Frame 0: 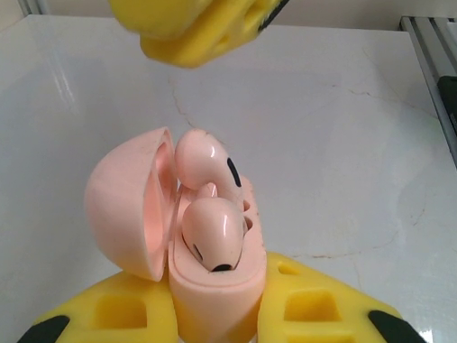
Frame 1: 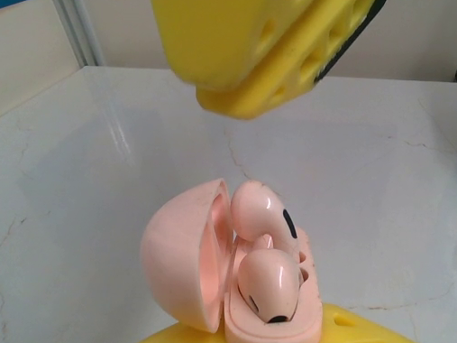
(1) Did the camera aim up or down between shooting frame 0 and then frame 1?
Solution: up
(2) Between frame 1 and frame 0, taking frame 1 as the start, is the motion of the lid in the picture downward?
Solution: no
